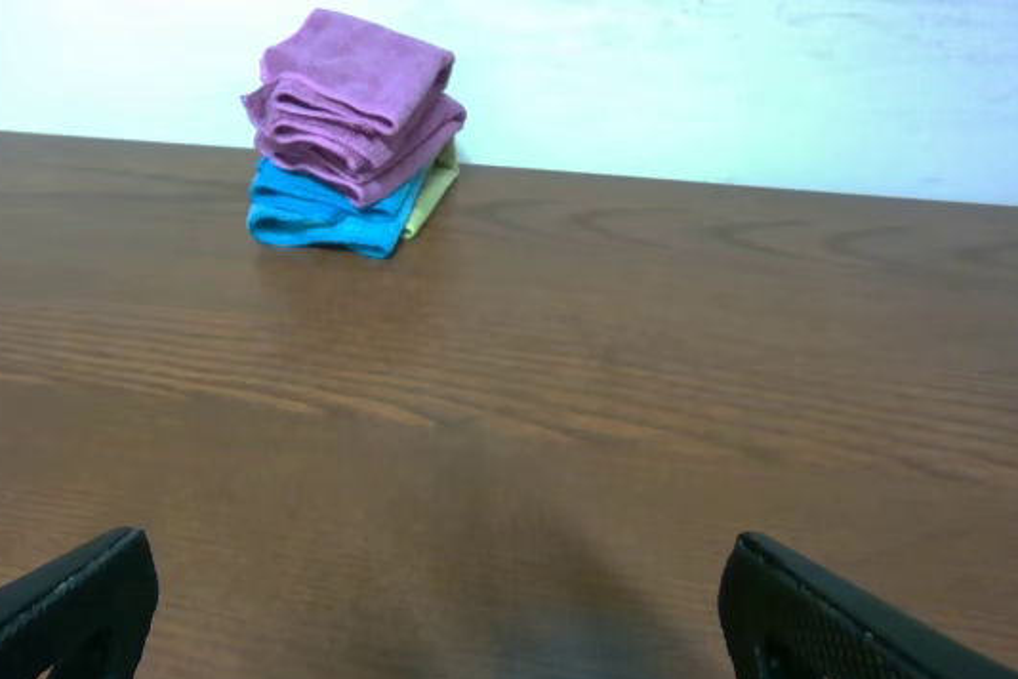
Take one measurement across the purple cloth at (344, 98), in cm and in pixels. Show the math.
True size ≈ 14.3 cm
Edge pixels: (263, 57), (439, 147)
Size in pixels = √((439 - 263)² + (147 - 57)²) = 198 px
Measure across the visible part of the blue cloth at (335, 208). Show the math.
True size ≈ 11.5 cm
Edge pixels: (253, 204), (409, 213)
Size in pixels = √((409 - 253)² + (213 - 204)²) = 156 px
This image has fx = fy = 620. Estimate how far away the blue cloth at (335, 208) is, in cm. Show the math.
Distance = focal length · true size / size in pixels = 620 · 11.5 / 156 = 45.7 cm
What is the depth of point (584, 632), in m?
0.245
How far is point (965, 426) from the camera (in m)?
0.339
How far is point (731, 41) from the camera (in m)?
0.538
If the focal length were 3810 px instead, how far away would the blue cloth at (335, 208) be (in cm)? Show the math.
Distance = focal length · true size / size in pixels = 3810 · 11.5 / 156 = 280.9 cm
